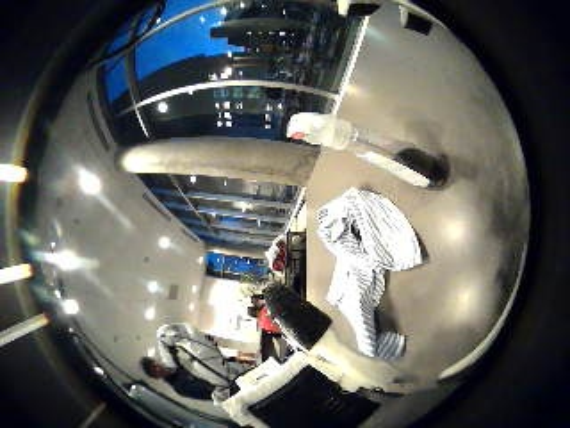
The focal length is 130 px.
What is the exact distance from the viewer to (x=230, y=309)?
196.96 inches

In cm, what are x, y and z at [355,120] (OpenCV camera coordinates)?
(24.4, -31.4, 37.8)

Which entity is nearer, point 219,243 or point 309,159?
point 309,159

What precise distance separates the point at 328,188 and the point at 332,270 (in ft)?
1.147

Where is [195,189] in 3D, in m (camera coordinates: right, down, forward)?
(-2.623, -0.614, 3.469)

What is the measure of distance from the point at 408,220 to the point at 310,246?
1.908 ft

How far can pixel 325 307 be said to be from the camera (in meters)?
0.441

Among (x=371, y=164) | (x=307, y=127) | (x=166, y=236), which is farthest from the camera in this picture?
(x=166, y=236)

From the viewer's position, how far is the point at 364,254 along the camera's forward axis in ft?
0.859

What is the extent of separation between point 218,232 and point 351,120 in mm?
6310

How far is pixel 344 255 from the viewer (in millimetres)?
297

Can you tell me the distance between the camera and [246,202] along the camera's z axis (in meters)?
3.635

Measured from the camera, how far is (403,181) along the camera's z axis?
0.208 metres

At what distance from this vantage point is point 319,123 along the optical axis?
0.111 metres

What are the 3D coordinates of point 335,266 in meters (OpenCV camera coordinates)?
(0.178, 0.195, 0.436)

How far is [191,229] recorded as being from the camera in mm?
5224

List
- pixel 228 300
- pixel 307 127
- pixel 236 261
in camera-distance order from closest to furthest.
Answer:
pixel 307 127, pixel 228 300, pixel 236 261

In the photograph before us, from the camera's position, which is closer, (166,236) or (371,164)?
(371,164)

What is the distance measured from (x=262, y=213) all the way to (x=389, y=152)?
4231mm

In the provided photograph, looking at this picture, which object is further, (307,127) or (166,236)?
(166,236)

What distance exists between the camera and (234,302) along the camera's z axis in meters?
5.252

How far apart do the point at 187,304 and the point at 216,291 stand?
155.3cm

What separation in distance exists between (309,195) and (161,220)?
15.518ft
